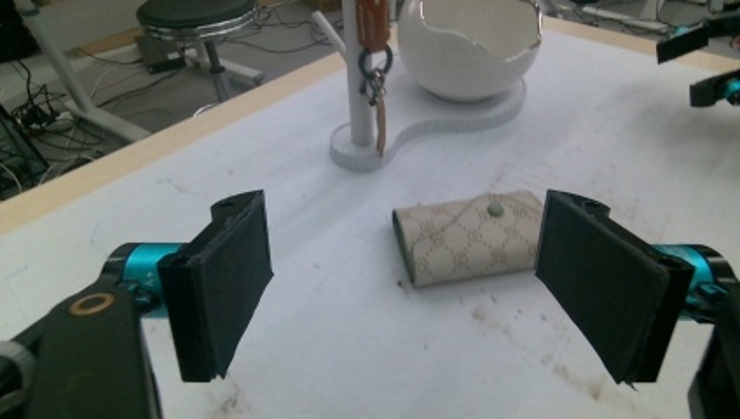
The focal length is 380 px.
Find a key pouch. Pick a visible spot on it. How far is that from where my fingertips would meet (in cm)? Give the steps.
Where the fingertips would meet: at (402, 234), depth ≈ 11.4 cm
Key pouch: at (466, 240), depth ≈ 23.4 cm
Ahead = object depth − fingertip depth = 23.4 − 11.4 = 12.0 cm
Right of the fingertips ≈ 5.0 cm
Down from the fingertips ≈ 1.1 cm
Distance = √(ahead² + right² + down²) = √(12.0² + 5.0² + 1.1²) = 13.0 cm
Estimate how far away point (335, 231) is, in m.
0.279
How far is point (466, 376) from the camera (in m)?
0.205
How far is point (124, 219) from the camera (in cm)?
28.8
